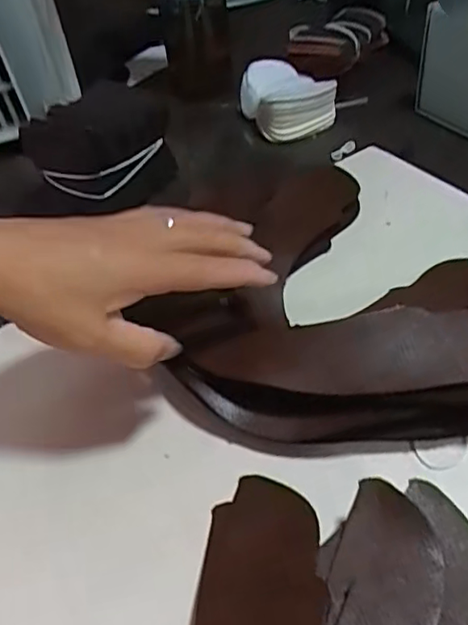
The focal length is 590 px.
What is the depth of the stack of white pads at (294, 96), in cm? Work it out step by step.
Opposite edges: (239, 101), (335, 101)
True span: about 10.7 cm
Span in pixels = 335 - 239 = 96 px
Depth = focal length * true span / span in pixels = 590 * 10.7 / 96 = 65.8 cm
